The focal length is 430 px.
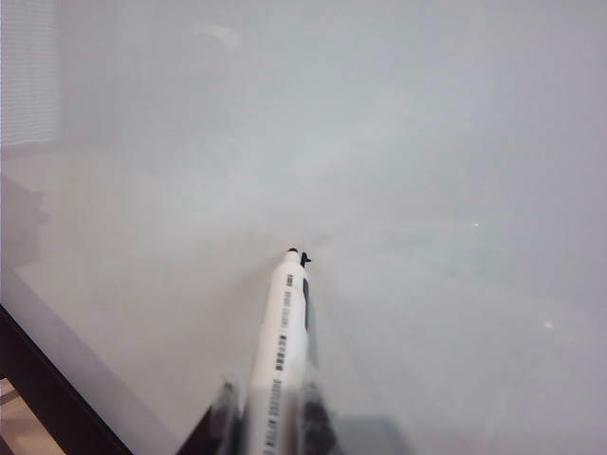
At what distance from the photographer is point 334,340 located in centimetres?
19.4

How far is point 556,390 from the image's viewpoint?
141mm

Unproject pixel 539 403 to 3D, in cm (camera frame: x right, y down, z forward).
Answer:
(7.7, 6.0, 14.5)

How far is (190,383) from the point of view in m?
0.270

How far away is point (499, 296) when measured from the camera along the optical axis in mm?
149

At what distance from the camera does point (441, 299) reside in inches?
6.32

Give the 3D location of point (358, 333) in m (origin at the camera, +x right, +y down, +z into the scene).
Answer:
(0.021, 0.046, 0.185)

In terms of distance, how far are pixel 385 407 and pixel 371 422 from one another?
1.3cm

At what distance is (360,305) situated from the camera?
181 millimetres

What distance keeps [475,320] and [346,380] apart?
69 mm

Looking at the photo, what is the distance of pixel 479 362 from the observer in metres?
0.155

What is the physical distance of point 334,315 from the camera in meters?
0.191

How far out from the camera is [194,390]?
0.881ft

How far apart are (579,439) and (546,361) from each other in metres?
0.027

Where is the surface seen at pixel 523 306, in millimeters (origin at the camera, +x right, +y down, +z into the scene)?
(71, 27, 145)
